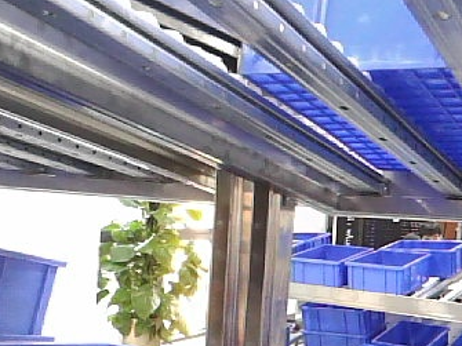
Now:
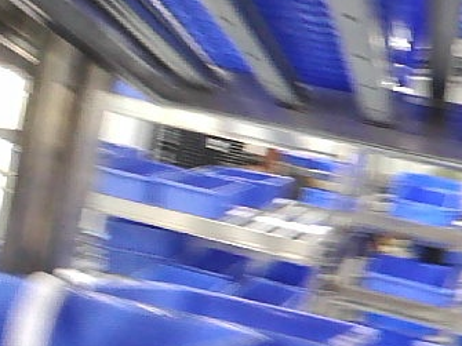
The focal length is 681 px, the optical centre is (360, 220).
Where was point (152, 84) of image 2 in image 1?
[325, 200]
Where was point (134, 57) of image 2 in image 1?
[306, 179]
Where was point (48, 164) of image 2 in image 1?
[242, 285]
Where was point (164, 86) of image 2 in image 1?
[337, 198]
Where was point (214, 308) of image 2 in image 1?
out of view
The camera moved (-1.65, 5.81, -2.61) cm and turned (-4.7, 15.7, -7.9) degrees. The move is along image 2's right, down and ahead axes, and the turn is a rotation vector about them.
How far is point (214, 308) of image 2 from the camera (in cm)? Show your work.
In image 1: out of view, so can't triangulate
Depth by eye ≈ 112.1 cm
